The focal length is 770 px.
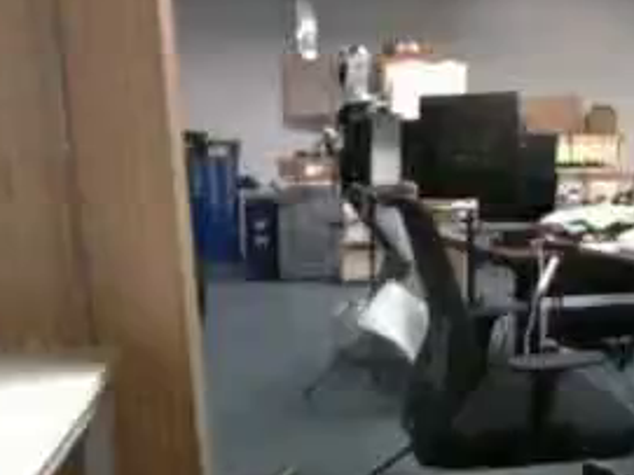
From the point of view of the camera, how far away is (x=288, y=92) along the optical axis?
690.4 cm

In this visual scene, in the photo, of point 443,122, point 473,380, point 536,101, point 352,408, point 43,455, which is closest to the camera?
point 43,455

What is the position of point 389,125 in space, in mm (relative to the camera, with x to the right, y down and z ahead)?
(331, -492, 3446)

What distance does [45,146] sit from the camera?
1410 millimetres

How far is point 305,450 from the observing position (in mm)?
2872

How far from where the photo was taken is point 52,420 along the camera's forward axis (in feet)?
3.017

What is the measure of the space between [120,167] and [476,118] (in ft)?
5.110

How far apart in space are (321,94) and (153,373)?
5994 mm

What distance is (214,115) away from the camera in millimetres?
7079

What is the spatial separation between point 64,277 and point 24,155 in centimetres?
21.9

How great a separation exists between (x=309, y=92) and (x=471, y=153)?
4623 mm

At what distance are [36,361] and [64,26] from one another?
553 mm

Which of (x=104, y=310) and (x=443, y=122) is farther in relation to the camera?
(x=443, y=122)

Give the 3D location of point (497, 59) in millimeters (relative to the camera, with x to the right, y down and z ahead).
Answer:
(1607, -1566, 6816)

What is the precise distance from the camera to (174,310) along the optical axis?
111.2 centimetres

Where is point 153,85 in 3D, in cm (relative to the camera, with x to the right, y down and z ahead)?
(-20.5, -19.3, 103.8)

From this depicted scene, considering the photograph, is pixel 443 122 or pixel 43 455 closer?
pixel 43 455

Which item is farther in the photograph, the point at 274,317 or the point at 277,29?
the point at 277,29

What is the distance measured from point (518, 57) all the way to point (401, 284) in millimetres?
3826

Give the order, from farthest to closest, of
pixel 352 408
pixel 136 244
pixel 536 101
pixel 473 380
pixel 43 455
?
pixel 536 101 → pixel 352 408 → pixel 473 380 → pixel 136 244 → pixel 43 455

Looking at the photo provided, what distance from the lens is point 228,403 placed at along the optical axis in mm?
3448

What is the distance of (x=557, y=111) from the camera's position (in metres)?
6.771

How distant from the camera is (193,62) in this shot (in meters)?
7.085
